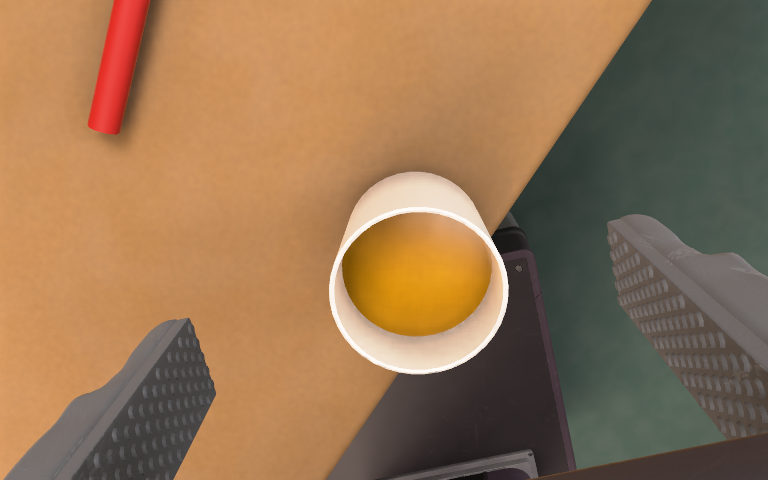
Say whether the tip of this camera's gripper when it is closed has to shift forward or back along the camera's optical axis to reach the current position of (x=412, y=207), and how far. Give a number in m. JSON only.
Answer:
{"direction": "forward", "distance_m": 0.137}

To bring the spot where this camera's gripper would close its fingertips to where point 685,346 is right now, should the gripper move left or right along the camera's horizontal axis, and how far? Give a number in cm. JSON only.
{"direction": "right", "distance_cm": 5.2}

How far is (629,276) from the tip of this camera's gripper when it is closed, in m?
0.06

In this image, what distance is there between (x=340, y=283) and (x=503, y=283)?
0.09 m

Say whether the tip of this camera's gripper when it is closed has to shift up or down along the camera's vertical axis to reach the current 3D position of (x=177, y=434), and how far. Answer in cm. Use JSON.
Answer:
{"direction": "down", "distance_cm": 2.6}

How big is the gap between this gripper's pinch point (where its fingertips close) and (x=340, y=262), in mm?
174

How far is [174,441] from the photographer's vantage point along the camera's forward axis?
159 millimetres

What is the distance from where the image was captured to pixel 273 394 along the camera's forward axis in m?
0.46

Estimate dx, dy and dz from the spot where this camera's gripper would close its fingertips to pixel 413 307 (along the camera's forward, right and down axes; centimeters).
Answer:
(19.3, 1.1, 1.8)

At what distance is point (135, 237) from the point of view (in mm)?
430

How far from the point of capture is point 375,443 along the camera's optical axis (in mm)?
1024

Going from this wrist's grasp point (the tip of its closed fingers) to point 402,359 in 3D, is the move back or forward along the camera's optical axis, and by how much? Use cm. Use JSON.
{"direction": "forward", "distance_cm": 17.1}

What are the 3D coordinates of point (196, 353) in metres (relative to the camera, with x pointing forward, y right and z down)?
(0.183, -0.049, 0.030)

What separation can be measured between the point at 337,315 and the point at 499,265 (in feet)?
0.27

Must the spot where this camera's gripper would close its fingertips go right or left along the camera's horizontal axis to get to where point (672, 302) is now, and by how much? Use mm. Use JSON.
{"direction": "right", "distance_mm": 50}

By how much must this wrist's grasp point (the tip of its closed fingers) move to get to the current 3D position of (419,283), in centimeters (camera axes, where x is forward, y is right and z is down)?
(18.9, 1.4, 0.4)

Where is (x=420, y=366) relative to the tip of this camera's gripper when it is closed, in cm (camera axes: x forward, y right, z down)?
(16.5, 1.3, 4.5)

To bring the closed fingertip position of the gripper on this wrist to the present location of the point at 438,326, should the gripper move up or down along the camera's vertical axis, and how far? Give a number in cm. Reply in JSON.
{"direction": "down", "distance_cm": 2.8}

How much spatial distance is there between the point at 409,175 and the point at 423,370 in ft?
0.38

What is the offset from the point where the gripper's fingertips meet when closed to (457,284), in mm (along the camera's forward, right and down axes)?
(189, 34, 5)
